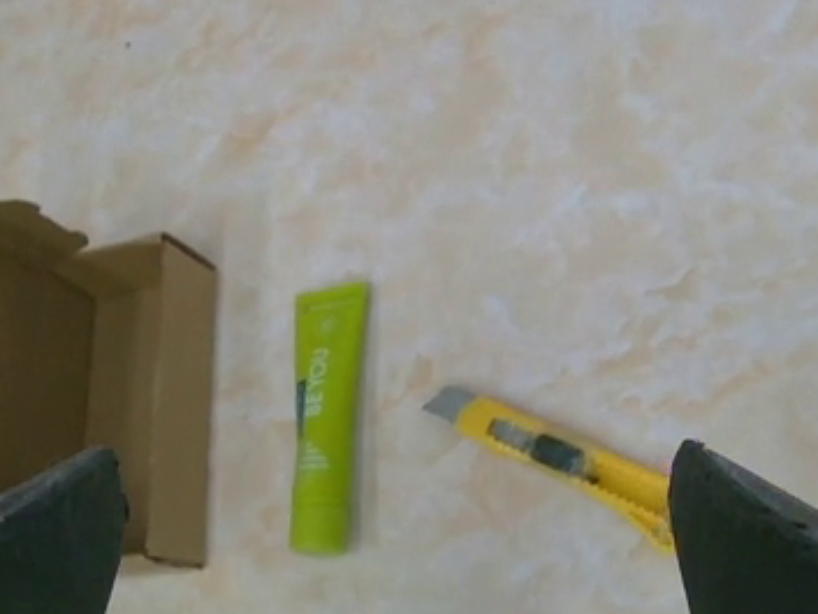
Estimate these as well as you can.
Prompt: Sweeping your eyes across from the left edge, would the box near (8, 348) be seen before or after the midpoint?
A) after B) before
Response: B

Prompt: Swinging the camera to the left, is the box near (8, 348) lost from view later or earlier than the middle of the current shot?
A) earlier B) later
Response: B

